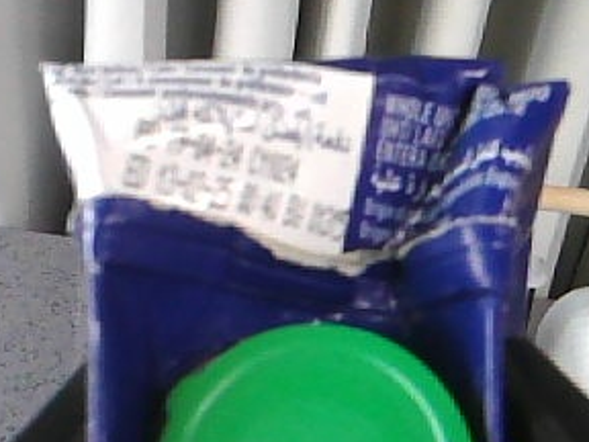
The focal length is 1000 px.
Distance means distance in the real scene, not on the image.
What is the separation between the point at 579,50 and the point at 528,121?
537mm

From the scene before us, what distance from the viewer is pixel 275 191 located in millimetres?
102

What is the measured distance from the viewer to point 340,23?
605 millimetres

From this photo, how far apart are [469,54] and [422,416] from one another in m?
0.54

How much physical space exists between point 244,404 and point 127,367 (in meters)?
0.01

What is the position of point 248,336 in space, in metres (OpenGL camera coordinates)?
(-0.005, -0.012, -0.102)

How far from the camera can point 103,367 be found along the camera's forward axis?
0.305ft

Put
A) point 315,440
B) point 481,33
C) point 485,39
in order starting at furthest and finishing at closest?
point 485,39
point 481,33
point 315,440

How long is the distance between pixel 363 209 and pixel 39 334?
1.837 ft

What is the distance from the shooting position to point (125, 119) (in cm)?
9.8

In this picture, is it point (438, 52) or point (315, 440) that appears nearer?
point (315, 440)

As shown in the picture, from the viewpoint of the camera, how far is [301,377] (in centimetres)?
9.2

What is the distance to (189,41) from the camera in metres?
0.65

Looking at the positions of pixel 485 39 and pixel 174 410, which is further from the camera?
pixel 485 39

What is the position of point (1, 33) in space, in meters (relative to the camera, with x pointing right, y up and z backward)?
(-0.184, 0.118, -0.633)

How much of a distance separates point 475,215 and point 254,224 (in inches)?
0.88

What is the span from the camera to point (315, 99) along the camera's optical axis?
0.10m

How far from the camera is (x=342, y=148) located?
102 millimetres

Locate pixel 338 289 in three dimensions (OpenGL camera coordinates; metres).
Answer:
(0.005, -0.007, -0.105)

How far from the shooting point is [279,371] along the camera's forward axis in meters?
0.09

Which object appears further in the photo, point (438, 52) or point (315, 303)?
point (438, 52)

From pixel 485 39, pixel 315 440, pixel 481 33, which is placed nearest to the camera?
pixel 315 440
